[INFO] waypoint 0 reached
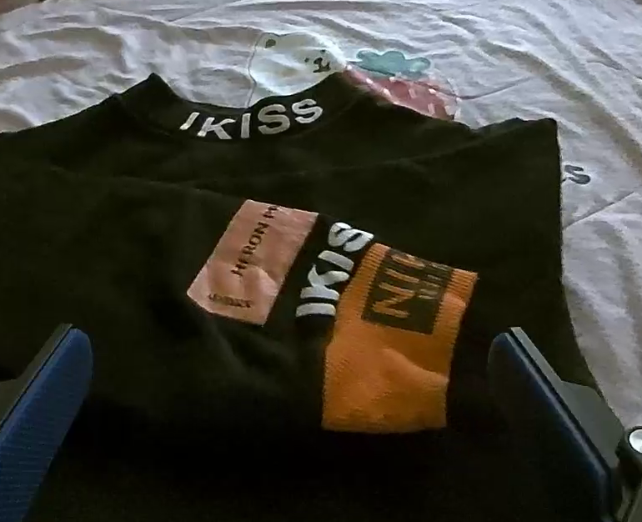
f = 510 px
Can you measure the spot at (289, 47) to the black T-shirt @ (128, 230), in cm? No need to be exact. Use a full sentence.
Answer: In the real scene, the spot at (289, 47) and the black T-shirt @ (128, 230) are separated by 21 cm, point to point.
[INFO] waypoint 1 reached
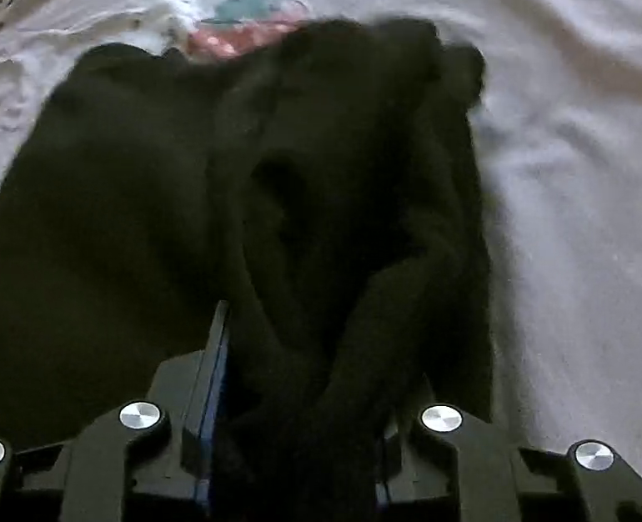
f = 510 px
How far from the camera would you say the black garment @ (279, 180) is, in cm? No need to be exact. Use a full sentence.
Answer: The black garment @ (279, 180) has a depth from the camera of 13 cm.
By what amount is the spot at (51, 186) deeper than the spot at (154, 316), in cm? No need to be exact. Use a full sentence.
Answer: Relative to the spot at (154, 316), the spot at (51, 186) is further back by 4 cm.
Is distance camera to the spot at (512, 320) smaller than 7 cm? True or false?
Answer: False
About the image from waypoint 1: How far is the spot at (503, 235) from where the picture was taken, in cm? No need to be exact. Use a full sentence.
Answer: By my estimate, the spot at (503, 235) is 15 cm from the camera.
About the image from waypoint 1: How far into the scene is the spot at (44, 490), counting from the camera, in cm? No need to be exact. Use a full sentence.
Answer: The distance between the camera and the spot at (44, 490) comes out to 6 cm.
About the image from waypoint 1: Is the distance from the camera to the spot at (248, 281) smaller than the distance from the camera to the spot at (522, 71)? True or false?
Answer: True
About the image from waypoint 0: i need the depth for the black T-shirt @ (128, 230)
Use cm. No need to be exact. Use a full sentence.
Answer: The distance from the camera to the black T-shirt @ (128, 230) is 25 cm.
